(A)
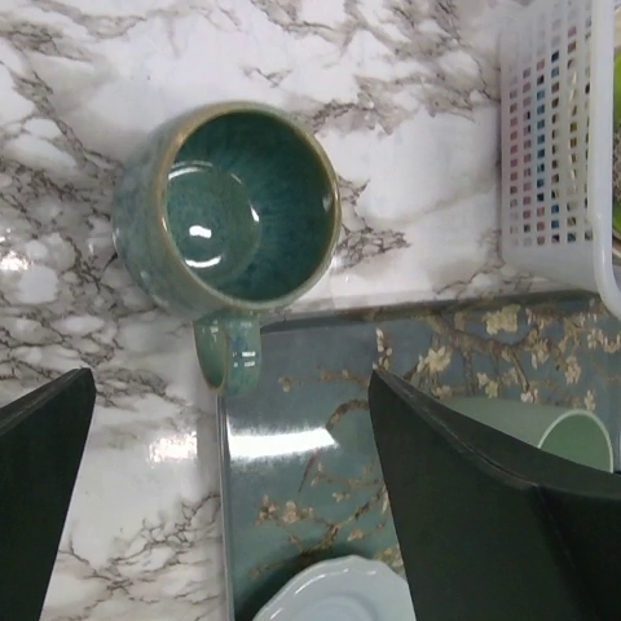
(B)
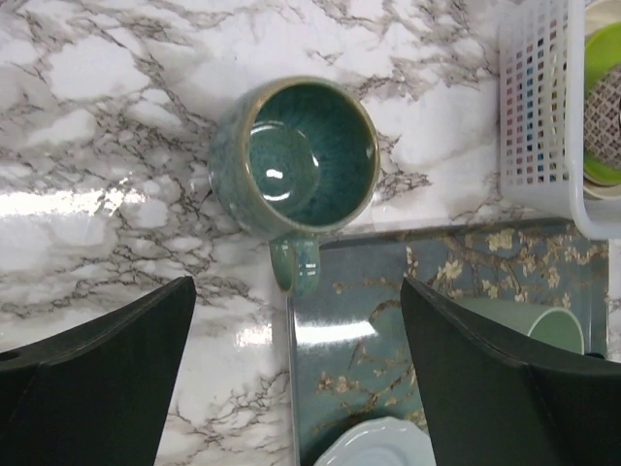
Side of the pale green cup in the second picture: right.
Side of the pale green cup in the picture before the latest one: right.
